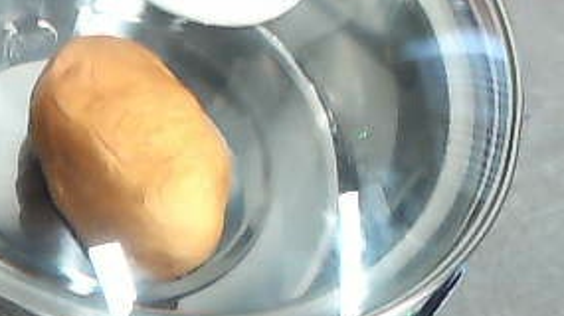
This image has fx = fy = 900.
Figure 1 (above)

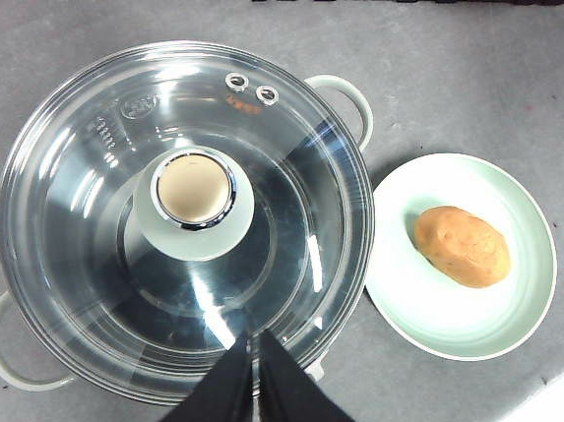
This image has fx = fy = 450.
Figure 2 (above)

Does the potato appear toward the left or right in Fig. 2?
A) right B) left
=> A
